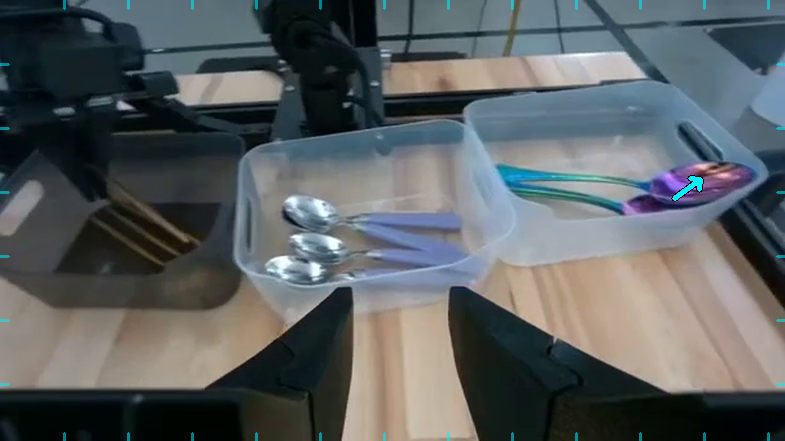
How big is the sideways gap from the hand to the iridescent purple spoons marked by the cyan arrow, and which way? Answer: 250 mm to the right
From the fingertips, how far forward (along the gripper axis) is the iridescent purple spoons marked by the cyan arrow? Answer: 224 mm
